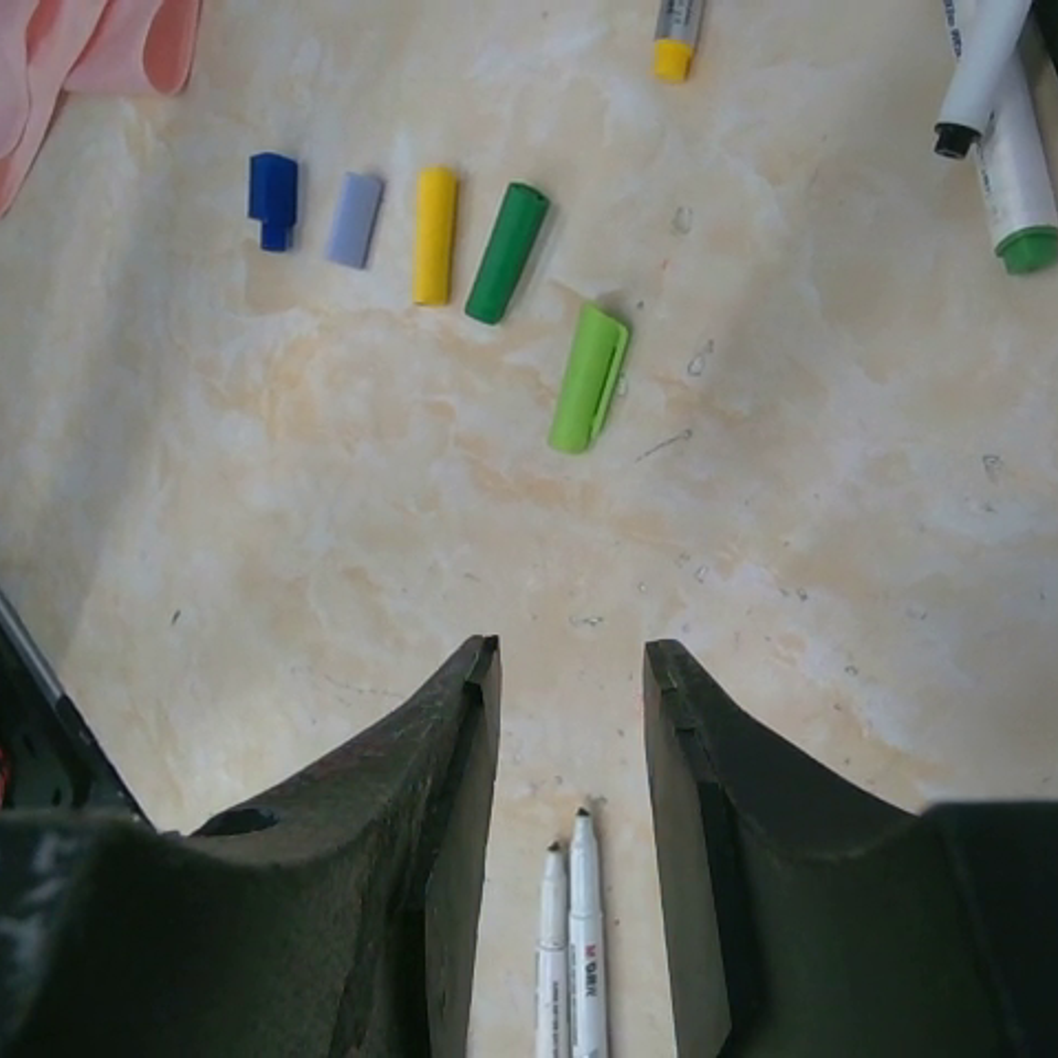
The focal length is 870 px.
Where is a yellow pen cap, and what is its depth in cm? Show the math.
Pixel: (437, 186)
Edge pixels: (433, 305), (438, 169)
Size in pixels = sqrt((438 - 433)^2 + (305 - 169)^2) = 136 px
True size ≈ 4.2 cm
Depth = focal length * true size / size in pixels = 870 * 4.2 / 136 = 26.9 cm
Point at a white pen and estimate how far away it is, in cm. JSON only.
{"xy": [585, 909], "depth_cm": 25.3}
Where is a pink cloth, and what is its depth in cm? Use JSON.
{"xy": [3, 56], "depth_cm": 41.5}
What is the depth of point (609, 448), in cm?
25.1
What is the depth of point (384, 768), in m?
0.089
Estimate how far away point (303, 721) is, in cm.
32.9
